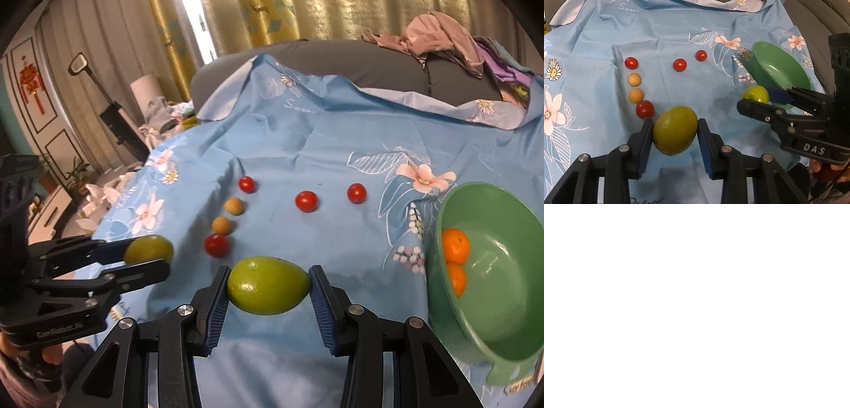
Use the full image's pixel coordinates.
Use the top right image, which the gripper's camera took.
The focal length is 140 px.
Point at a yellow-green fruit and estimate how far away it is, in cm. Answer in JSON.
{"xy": [675, 130], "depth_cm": 9.8}
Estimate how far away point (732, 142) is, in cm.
18.7
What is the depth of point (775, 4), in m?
0.575
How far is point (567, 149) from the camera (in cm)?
15.6
